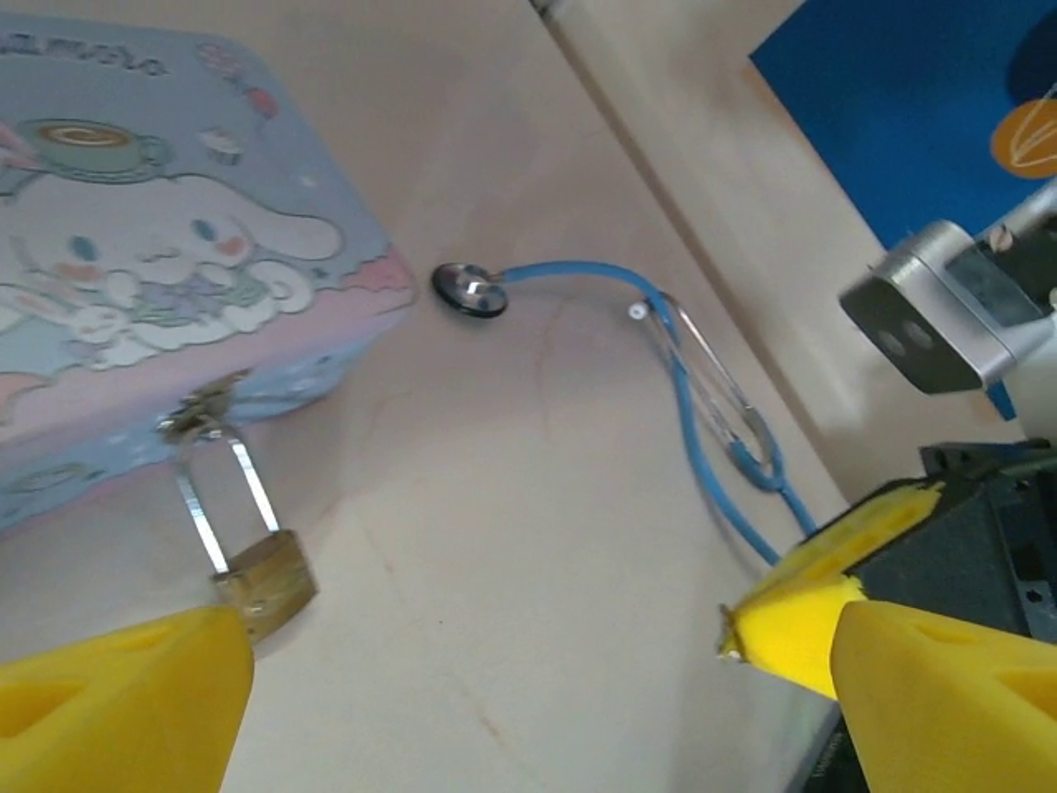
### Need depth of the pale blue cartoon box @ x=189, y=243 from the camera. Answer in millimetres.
191 millimetres

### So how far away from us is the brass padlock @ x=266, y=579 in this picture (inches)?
8.3 inches

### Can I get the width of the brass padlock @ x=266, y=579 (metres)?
0.025 metres

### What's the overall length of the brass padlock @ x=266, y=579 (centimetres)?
7.1 centimetres

